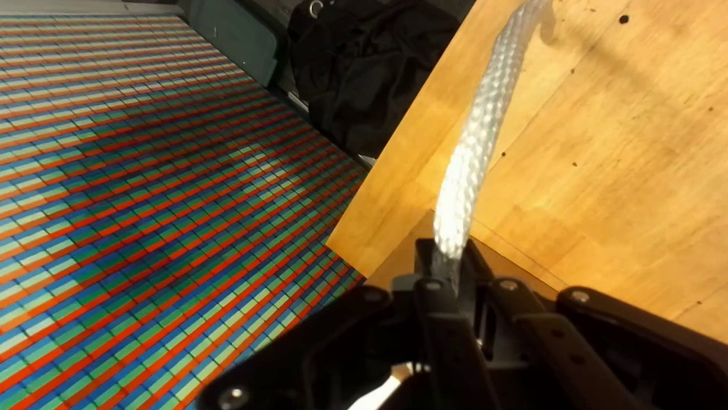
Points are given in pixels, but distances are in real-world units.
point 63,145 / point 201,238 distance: 36 centimetres
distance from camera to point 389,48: 143 centimetres
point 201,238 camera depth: 97 centimetres
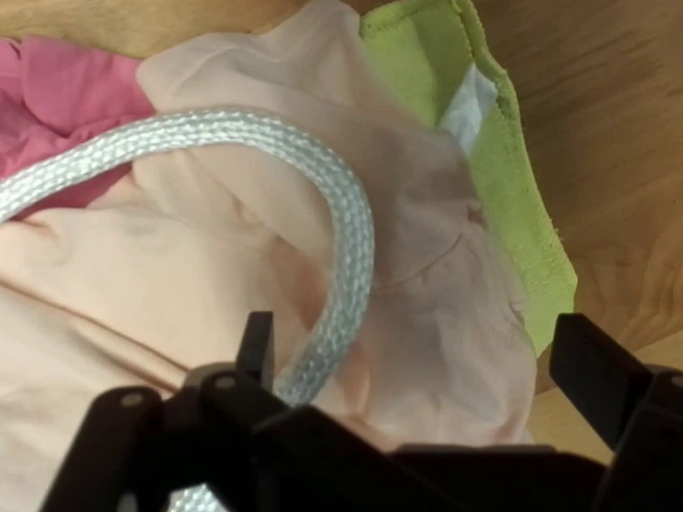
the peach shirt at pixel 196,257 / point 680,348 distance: 26 centimetres
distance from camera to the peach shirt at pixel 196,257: 19 centimetres
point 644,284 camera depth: 28 centimetres
